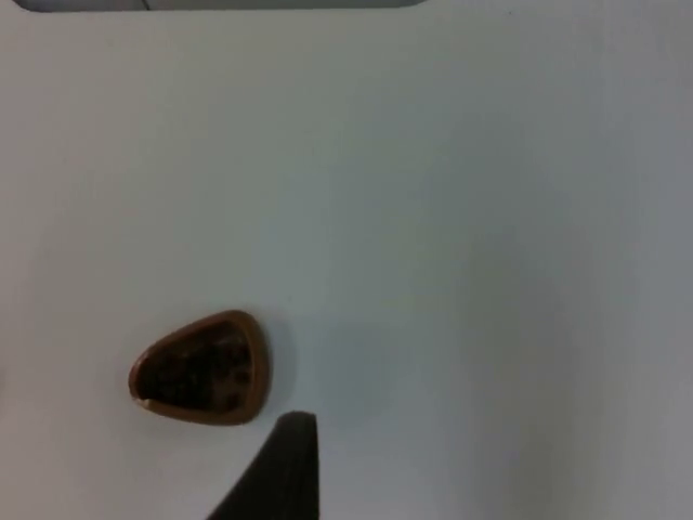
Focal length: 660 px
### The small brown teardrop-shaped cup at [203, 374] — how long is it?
~9.4 centimetres

